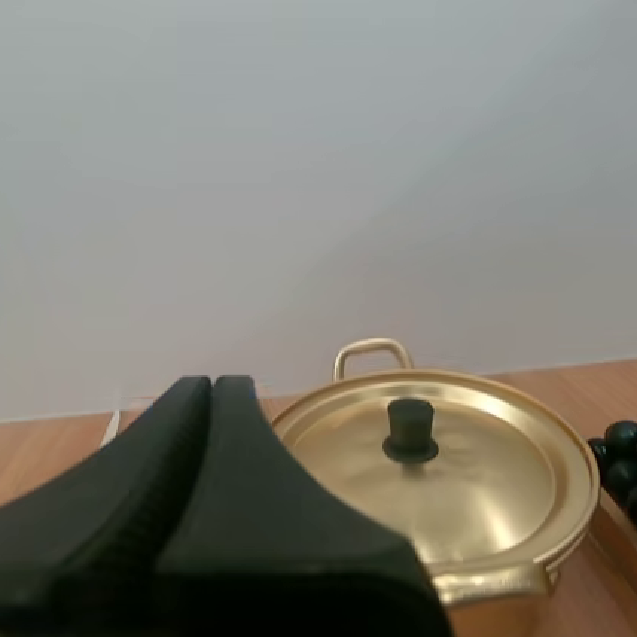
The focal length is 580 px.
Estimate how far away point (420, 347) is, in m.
0.512
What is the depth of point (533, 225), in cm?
47.7
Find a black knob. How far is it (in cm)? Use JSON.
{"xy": [410, 444], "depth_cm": 29.1}
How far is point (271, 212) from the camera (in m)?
0.470
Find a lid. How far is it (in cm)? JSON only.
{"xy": [456, 459], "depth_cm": 29.0}
